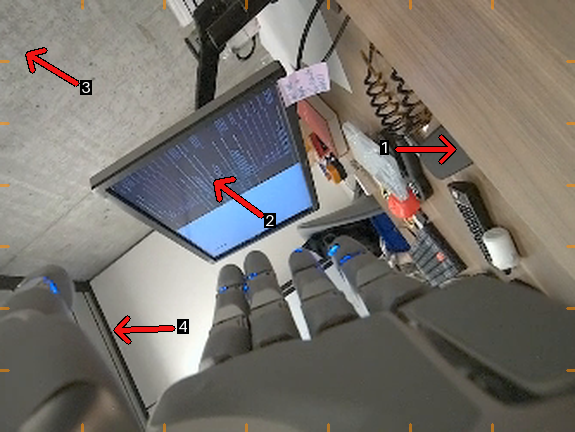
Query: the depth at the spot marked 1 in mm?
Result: 578 mm
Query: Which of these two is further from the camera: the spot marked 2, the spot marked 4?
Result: the spot marked 4
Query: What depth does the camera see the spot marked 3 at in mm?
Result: 1000 mm
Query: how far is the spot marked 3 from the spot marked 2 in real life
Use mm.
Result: 723 mm
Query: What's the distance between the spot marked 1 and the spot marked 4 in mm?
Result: 2329 mm
